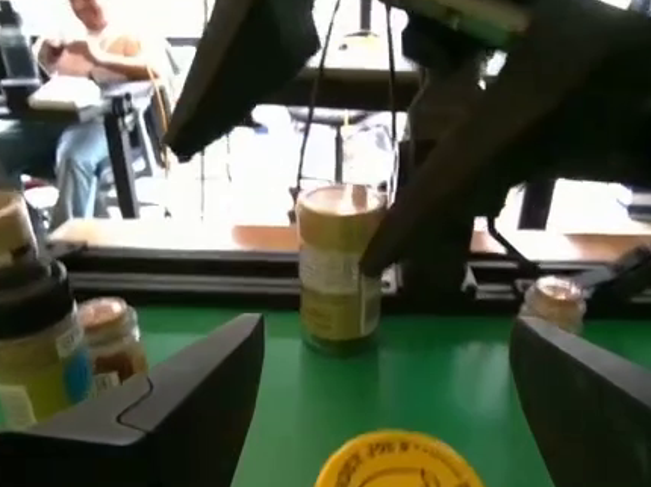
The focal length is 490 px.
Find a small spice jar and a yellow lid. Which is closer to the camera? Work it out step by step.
Small spice jar: at (554, 301), depth ≈ 31.7 cm
Yellow lid: at (395, 475), depth ≈ 13.9 cm
Comparison: 13.9 < 31.7
Answer: yellow lid
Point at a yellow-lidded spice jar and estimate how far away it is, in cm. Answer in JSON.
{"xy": [342, 207], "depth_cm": 30.7}
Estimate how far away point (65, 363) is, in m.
0.245
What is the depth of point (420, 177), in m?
0.116
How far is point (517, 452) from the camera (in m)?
0.275
